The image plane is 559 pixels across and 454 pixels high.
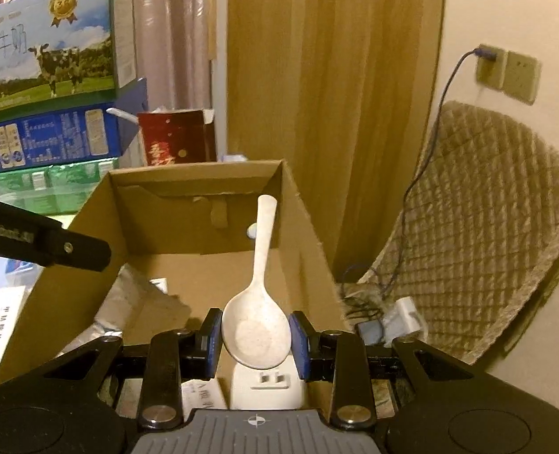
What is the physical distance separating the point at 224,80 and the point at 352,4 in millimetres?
324

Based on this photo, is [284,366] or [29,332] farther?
[284,366]

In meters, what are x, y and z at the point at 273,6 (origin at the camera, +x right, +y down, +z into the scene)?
(-0.005, -0.435, 0.554)

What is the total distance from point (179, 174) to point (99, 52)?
226 mm

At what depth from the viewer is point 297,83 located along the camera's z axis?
2.153 feet

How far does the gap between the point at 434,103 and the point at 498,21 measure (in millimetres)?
292

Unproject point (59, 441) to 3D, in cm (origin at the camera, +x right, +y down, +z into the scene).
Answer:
(-3.7, 3.7, 3.9)

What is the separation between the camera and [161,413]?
54mm

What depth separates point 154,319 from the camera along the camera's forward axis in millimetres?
254

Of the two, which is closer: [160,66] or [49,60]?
[49,60]

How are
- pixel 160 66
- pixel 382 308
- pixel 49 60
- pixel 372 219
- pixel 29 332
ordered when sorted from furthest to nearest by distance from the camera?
1. pixel 160 66
2. pixel 372 219
3. pixel 382 308
4. pixel 49 60
5. pixel 29 332

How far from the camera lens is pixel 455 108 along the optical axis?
1.964ft

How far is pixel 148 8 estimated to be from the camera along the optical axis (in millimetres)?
1120

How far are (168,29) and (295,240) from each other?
4.301 ft

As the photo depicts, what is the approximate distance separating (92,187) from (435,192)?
67.4 centimetres

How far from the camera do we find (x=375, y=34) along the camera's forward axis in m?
0.62

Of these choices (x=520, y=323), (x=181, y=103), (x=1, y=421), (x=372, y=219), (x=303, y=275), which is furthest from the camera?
(x=181, y=103)

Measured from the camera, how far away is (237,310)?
12.9 cm

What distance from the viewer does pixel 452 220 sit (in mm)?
623

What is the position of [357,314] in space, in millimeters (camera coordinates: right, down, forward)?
(188, 205, 760)

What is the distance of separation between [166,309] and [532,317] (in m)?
0.61

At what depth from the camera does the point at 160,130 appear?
43.3cm
